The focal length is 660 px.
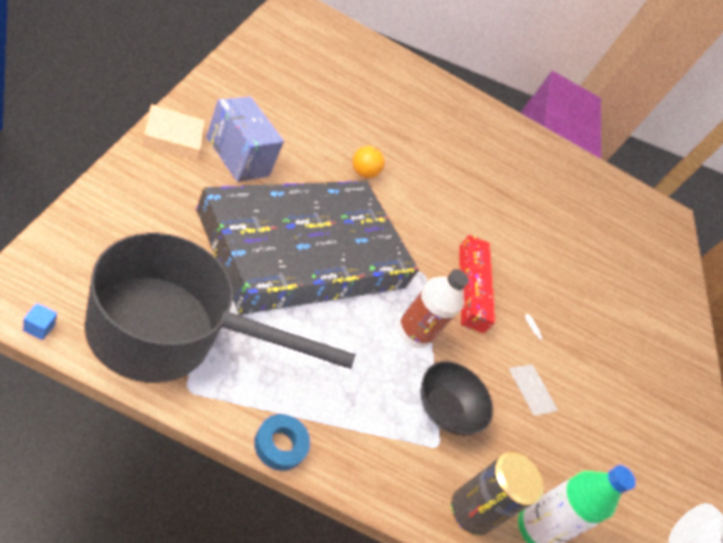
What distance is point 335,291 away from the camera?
1010 millimetres

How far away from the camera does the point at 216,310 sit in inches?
34.92

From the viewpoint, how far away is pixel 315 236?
3.368 ft

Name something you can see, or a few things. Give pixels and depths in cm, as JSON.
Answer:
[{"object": "box", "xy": [174, 133], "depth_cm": 107.9}, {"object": "pot", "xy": [172, 308], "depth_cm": 89.7}, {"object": "bowl", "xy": [456, 399], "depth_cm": 100.4}]

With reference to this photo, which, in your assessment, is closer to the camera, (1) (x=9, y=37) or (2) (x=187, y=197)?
(2) (x=187, y=197)

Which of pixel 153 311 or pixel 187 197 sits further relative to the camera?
pixel 187 197

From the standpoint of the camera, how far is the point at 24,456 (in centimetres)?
158.4

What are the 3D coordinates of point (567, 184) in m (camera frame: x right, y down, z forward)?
(0.484, -0.206, 1.563)

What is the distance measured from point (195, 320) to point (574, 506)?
21.43 inches

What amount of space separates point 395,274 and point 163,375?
402 mm

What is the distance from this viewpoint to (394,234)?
1.107 meters

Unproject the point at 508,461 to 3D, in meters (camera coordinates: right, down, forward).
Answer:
(0.181, 0.234, 0.820)

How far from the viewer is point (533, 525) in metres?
0.888

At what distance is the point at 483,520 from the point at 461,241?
562mm

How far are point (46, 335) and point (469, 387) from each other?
1.949ft

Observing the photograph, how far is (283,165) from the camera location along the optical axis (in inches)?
46.69

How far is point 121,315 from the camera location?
0.859 m
